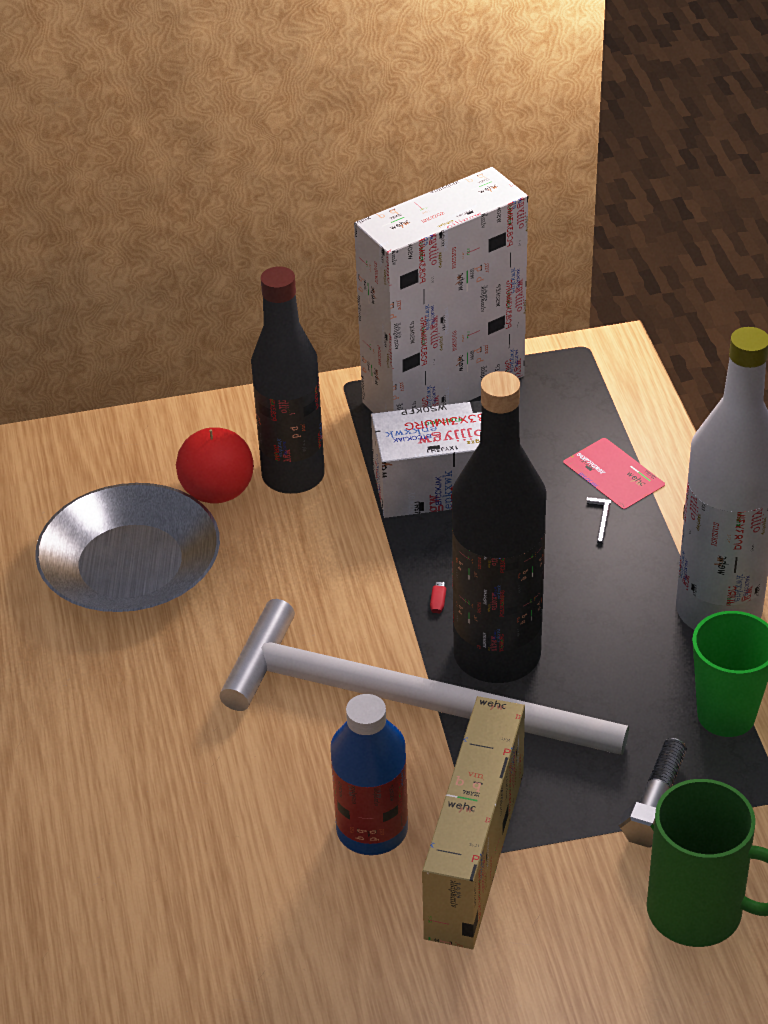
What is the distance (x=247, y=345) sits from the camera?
7.619 ft

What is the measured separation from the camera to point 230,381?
235.1 cm

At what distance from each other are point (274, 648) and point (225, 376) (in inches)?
23.90

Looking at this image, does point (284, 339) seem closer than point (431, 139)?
Yes

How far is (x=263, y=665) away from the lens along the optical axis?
180.0 cm

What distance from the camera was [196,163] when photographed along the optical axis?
2149mm

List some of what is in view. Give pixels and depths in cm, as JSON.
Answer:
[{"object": "plug", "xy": [438, 597], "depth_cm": 186.9}, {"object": "bolt", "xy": [657, 783], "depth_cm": 168.8}]

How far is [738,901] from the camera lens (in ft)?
5.205

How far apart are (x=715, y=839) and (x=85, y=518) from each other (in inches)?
26.30

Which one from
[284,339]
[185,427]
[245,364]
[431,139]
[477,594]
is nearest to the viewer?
[477,594]

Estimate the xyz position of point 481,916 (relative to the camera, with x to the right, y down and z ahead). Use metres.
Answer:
(0.075, 0.310, 1.622)

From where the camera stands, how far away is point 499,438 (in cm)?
164.3

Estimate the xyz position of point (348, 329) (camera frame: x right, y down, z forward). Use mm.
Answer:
(-39, -202, 2338)

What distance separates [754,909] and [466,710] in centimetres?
30.0

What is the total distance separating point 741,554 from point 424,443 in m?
0.320

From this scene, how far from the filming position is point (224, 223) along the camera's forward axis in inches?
86.87

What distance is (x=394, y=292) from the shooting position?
1.924m

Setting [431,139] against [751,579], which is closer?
[751,579]
